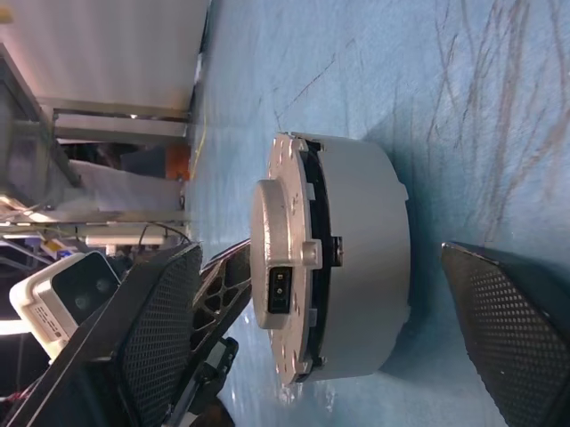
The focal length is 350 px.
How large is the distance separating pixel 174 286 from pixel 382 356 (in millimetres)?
66

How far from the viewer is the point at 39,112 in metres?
0.878

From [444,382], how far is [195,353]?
0.104 metres

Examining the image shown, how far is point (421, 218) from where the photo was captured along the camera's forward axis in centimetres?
11.7

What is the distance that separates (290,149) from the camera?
10.9 cm

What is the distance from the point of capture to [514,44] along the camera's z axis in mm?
88

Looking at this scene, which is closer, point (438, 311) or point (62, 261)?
point (438, 311)

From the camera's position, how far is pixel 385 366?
0.442ft

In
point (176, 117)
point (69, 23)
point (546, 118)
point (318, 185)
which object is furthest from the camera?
point (176, 117)

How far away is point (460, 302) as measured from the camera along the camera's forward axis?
8.7 centimetres

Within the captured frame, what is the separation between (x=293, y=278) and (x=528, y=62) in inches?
3.18

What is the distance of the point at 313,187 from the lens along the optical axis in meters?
0.102

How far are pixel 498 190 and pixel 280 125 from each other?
187 millimetres

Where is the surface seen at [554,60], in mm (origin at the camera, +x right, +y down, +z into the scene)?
(62, -35, 79)

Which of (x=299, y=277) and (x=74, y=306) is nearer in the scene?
(x=299, y=277)

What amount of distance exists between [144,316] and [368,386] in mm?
114

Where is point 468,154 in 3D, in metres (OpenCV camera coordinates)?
(0.054, -0.017, 0.100)

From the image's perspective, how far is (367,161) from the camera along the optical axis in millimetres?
108

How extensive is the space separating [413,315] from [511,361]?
5.1 cm

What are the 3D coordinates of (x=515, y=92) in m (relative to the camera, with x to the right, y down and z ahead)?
(0.059, -0.030, 0.087)

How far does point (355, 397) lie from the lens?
0.156m

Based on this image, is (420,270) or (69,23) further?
(69,23)

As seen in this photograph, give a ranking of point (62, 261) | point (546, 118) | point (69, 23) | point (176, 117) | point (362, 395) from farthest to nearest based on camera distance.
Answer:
point (176, 117)
point (69, 23)
point (62, 261)
point (362, 395)
point (546, 118)
